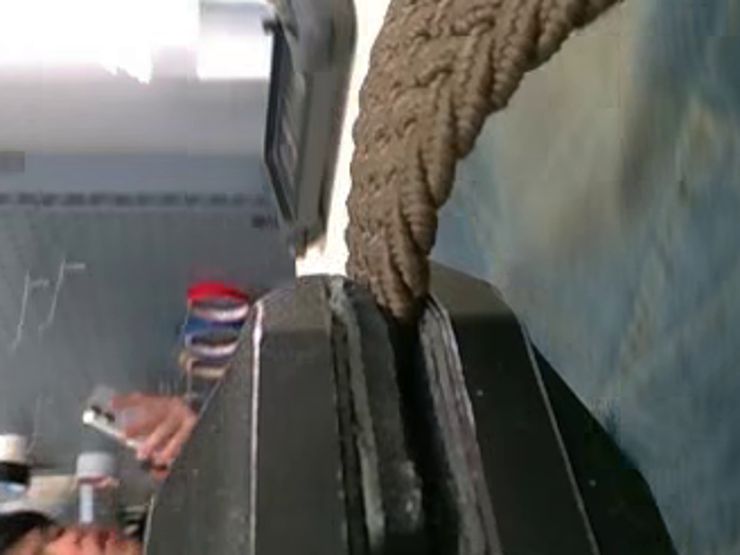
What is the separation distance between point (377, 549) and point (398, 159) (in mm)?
35

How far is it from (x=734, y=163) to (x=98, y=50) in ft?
2.51

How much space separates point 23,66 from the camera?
32.56 inches

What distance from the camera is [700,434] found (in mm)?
173

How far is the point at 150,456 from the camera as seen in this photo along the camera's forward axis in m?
1.09

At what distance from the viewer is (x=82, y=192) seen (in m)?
0.89

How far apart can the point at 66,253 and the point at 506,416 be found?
3.144 ft

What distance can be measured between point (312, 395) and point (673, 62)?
0.455 feet

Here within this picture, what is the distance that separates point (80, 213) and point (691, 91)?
81.5cm

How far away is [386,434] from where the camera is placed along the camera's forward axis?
0.217 feet

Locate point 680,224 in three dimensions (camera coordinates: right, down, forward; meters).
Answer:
(0.063, -0.011, 0.180)

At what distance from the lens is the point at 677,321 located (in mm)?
181

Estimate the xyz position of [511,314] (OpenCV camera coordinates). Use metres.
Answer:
(0.012, 0.003, 0.075)

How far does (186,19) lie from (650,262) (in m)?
0.70

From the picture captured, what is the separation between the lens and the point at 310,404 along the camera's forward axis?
66mm

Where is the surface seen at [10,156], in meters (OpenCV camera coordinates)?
(-0.373, -0.126, 0.889)

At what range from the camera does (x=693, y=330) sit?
17.5 centimetres

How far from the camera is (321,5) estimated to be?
1.744 feet
